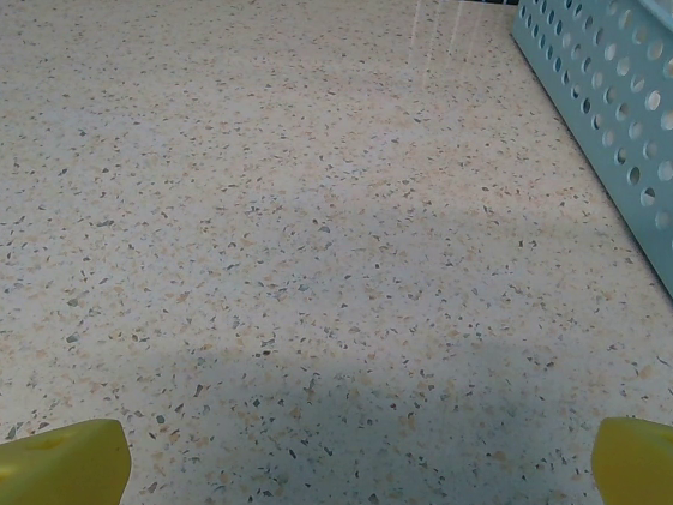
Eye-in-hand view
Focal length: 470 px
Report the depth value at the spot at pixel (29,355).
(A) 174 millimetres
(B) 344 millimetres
A
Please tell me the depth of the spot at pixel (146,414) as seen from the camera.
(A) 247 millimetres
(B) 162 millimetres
B
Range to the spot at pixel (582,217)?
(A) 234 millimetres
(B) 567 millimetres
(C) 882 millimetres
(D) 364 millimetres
A
